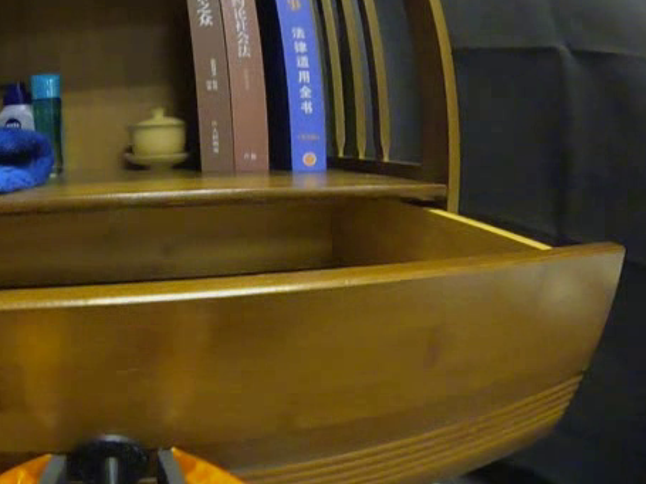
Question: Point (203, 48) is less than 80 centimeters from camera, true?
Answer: Yep.

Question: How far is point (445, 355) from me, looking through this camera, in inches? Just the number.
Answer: 7.5

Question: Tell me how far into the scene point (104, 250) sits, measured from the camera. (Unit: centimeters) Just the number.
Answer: 37.0

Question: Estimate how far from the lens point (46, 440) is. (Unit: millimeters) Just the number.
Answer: 126

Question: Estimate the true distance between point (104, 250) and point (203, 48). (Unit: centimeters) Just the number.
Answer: 26.5

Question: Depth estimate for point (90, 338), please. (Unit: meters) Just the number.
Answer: 0.126

